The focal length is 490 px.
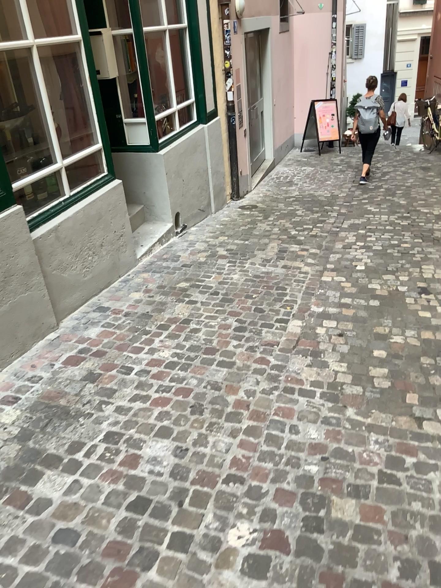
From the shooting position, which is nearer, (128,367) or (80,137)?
(128,367)

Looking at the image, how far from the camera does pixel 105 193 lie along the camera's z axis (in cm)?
377

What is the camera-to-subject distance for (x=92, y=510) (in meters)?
1.83

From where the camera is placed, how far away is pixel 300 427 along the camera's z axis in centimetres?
225

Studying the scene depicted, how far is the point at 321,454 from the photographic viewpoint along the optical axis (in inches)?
81.7

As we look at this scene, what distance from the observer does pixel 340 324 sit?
3.18 metres

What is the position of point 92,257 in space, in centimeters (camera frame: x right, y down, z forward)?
(-94, -22, 359)

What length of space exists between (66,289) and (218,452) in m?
1.70

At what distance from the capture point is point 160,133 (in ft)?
16.1

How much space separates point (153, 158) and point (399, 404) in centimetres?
338

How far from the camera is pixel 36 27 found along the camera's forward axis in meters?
3.26

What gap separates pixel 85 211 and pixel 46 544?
2311mm

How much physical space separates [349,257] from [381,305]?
0.99m

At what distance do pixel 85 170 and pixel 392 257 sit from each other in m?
2.68

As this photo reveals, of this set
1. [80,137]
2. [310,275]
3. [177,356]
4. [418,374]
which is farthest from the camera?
[310,275]

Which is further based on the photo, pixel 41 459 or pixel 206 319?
pixel 206 319

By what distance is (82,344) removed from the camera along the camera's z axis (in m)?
2.99

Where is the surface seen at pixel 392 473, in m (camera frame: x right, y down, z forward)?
(0.69, 0.74, 1.95)

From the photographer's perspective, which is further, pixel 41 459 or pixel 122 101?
pixel 122 101

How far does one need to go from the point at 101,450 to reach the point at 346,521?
1.05 metres

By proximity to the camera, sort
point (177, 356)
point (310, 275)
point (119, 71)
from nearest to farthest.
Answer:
point (177, 356), point (310, 275), point (119, 71)

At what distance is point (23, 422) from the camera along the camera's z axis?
7.54 feet

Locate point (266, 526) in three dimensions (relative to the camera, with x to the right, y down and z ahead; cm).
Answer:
(17, 86, 175)
